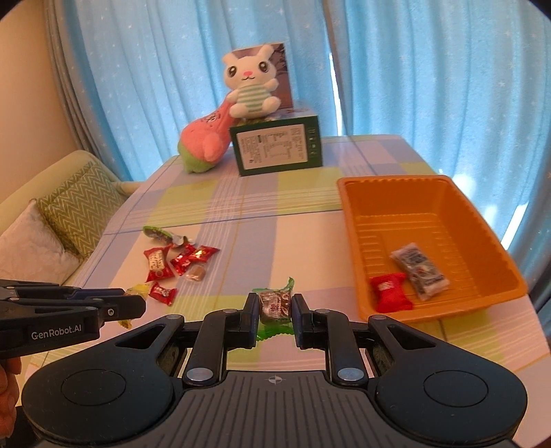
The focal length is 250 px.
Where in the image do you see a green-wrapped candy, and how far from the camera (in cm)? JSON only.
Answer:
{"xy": [274, 303], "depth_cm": 13.3}

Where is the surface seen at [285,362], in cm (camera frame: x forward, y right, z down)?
(26.5, 1.3, 13.8)

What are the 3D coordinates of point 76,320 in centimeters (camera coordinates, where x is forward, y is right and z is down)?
(9.8, -10.0, 4.2)

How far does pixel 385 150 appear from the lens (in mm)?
637

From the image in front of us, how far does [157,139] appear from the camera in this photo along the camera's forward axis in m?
1.12

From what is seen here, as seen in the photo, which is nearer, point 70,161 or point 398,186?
point 398,186

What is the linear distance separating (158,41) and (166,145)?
1.709 ft

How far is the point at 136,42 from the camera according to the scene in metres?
0.77

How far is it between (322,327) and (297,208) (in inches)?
15.77

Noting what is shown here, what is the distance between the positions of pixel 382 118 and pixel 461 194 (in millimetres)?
551

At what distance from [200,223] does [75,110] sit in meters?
1.39

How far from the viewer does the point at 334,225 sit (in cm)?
43.2

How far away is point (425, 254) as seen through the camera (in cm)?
31.4

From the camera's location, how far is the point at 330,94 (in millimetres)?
709

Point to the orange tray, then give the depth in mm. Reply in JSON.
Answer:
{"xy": [348, 207], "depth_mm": 354}

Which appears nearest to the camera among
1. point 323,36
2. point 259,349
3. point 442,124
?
point 259,349

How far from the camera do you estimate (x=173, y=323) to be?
8.4cm

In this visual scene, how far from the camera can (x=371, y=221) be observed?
16.56 inches

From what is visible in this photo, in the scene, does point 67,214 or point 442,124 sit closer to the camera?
point 442,124

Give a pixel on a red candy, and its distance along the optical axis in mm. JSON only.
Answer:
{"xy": [391, 296], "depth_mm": 276}
